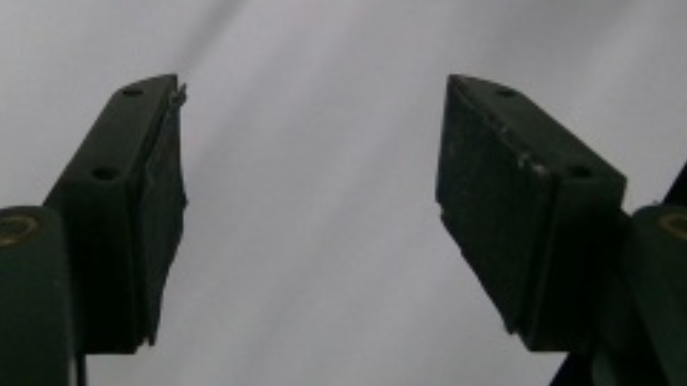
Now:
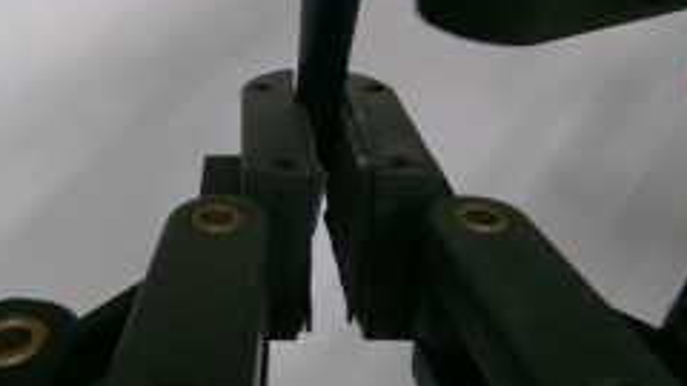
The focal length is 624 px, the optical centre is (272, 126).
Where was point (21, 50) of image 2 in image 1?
out of view
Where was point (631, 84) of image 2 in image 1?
out of view
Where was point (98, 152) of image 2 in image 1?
out of view
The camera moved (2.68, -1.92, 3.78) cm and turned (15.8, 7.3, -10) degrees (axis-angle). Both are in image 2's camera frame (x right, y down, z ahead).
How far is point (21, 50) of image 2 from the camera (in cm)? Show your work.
In image 1: out of view, so can't triangulate
Depth: about 18.4 cm
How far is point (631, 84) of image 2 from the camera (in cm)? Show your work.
In image 1: out of view, so can't triangulate
Depth: about 22.9 cm
